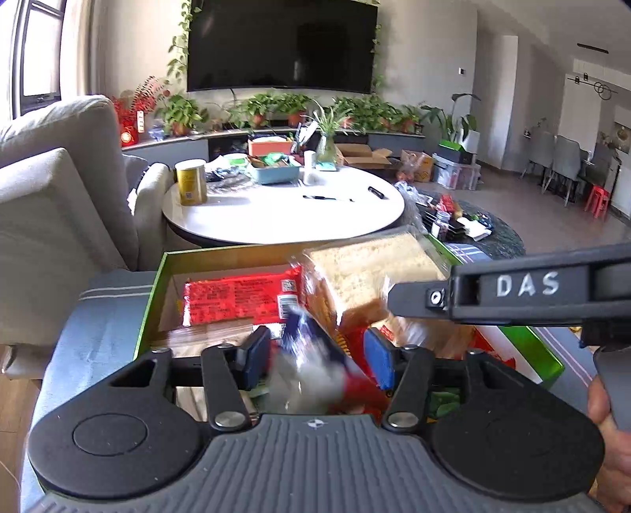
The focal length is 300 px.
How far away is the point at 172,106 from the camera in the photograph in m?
1.684

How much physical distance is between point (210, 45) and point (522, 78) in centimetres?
388.9

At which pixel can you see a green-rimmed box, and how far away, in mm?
[155, 293], 196 mm

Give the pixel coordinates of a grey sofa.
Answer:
[51,205]

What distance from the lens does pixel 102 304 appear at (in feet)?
0.869

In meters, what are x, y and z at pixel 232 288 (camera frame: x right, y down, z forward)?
(-0.058, 0.016, 0.202)

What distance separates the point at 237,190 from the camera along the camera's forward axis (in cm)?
84.8

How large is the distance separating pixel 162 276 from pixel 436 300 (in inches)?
7.96

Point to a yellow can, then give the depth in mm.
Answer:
[191, 183], 718 mm

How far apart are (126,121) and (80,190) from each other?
1880 mm

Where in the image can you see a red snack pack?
(237, 300)

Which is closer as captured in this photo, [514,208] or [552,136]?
[514,208]

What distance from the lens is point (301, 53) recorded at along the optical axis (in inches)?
73.65

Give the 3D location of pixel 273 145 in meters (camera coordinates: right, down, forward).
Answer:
(-0.153, -0.453, 1.042)

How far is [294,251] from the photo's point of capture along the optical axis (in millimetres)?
267

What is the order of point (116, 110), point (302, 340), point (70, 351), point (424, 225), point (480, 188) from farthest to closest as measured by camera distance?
point (480, 188) → point (116, 110) → point (424, 225) → point (70, 351) → point (302, 340)

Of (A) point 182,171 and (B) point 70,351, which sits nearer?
(B) point 70,351

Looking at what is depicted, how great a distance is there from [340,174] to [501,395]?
3.396 feet

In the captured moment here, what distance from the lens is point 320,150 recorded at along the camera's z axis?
3.561ft

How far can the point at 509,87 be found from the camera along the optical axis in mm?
2753

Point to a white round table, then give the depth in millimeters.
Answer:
(284, 214), 713 millimeters

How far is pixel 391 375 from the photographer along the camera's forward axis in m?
0.098
